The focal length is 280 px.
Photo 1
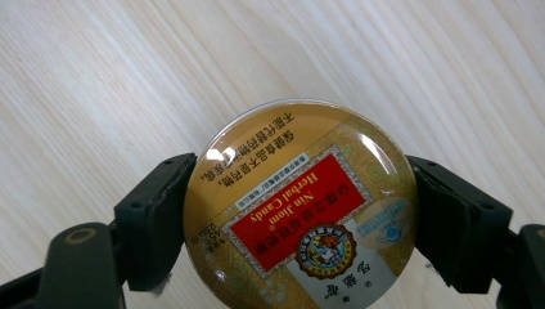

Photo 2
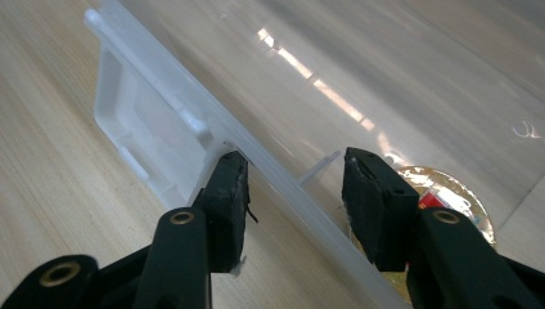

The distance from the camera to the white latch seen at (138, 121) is 4.7 in.
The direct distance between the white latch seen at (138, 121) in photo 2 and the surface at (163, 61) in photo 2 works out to 1.8 in.
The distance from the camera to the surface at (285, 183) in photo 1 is 2.8 in.
